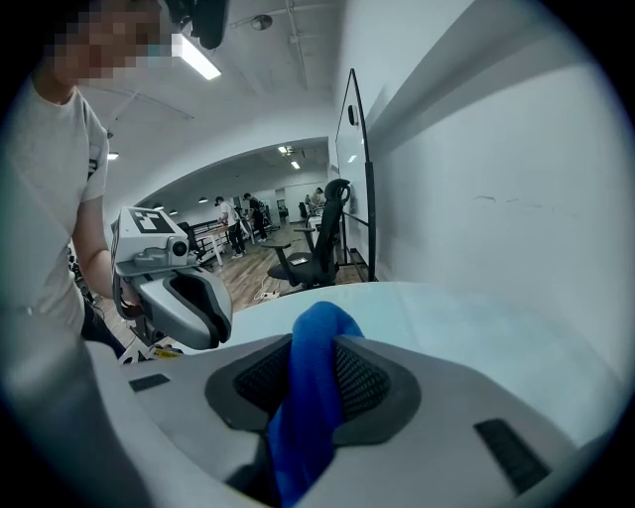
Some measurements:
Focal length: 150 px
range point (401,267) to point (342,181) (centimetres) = 77.6
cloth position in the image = (307,396)
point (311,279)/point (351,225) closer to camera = point (311,279)
